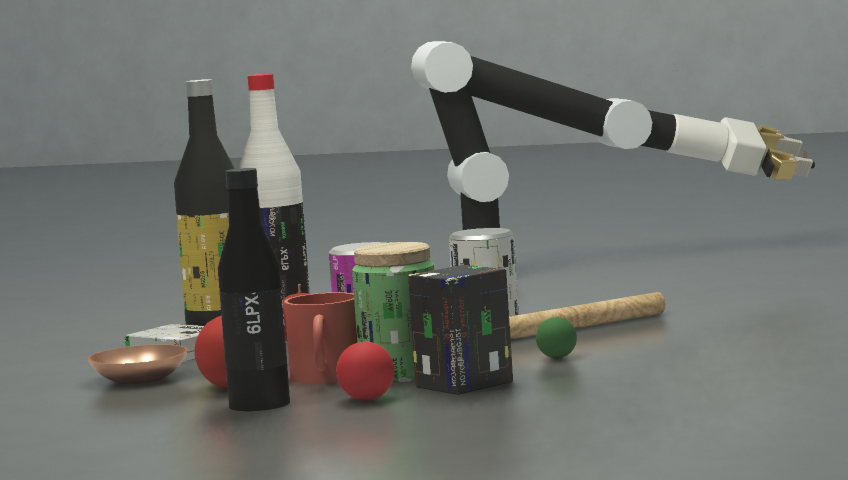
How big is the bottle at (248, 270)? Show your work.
Physical size: about 23.4 cm
Opposite edges: (241, 168), (259, 410)
Size in the image = sqrt((259 - 241)^2 + (410 - 168)^2) = 243 px
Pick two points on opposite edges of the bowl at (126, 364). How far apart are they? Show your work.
Physical size: about 9.3 cm
Opposite edges: (93, 367), (182, 361)
Size in the image = sqrt((182 - 93)^2 + (367 - 361)^2) = 89 px
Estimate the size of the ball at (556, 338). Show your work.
Physical size: about 4.1 cm
Opposite edges: (556, 317), (556, 357)
Size in the image = 357 - 317 = 40 px
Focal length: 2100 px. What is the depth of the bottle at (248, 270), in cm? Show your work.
Distance = focal length * physical size / size in the image = 2100 * 23.4 / 243 = 202.2 cm
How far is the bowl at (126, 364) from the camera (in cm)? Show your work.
Distance = focal length * physical size / size in the image = 2100 * 9.3 / 89 = 219.4 cm
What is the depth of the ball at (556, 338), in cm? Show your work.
Distance = focal length * physical size / size in the image = 2100 * 4.1 / 40 = 215.2 cm
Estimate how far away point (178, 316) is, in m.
2.63
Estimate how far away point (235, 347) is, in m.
2.02
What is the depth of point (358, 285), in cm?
211.8
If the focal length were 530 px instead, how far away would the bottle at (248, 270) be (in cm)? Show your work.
Distance = focal length * physical size / size in the image = 530 * 23.4 / 243 = 51.0 cm
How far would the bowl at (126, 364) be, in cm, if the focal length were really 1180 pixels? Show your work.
Distance = focal length * physical size / size in the image = 1180 * 9.3 / 89 = 123.3 cm
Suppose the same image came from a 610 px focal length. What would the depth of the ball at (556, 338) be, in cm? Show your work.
Distance = focal length * physical size / size in the image = 610 * 4.1 / 40 = 62.5 cm
